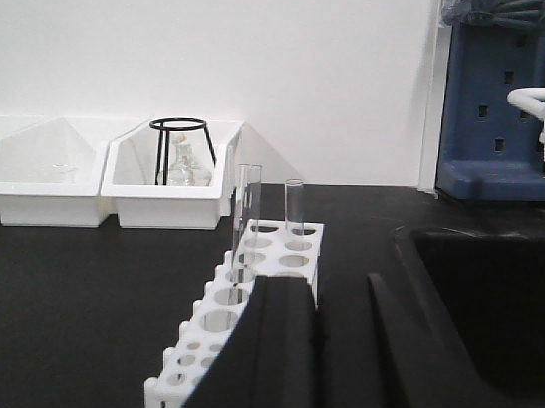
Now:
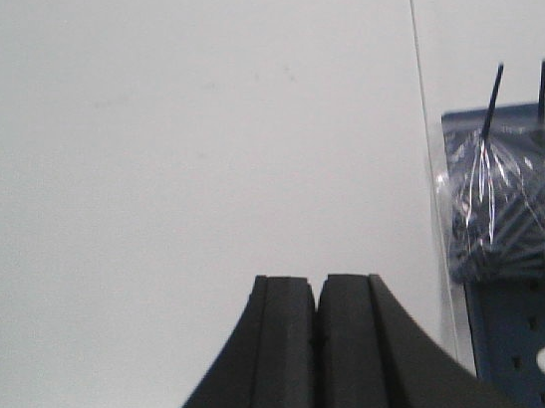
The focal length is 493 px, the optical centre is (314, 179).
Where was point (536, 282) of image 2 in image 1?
[524, 38]
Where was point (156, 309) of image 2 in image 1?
[132, 17]
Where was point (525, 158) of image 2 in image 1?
out of view
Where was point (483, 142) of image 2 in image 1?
out of view
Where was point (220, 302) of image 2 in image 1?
[200, 19]
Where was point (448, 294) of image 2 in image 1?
[434, 40]
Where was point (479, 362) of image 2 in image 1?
[449, 109]
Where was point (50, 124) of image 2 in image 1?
out of view
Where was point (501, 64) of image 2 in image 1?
out of view
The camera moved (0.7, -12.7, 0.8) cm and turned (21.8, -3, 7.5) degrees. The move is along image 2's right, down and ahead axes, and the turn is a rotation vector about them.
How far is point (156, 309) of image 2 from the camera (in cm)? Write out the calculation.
In image 1: (132, 17)
Lens distortion: small
Corrected for the turn = (132, 17) rotated by (-21.8, 3, -7.5) degrees = (161, 233)
Disparity in y = 233 − 309 = -76 px
Pixels from centre = 233 − 179 = 54 px
Depth = (focal length × move down − pixels from centre × move ahead) ÷ disparity = (493 × (-12.7) − 54 × 0.8) ÷ (-76) = (-6261.1 − 43.2) ÷ (-76) = -6304.3 ÷ (-76) = 83.0 cm
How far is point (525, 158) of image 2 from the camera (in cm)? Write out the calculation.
In image 1: out of view, so can't triangulate
Estimated depth ≈ 79.3 cm
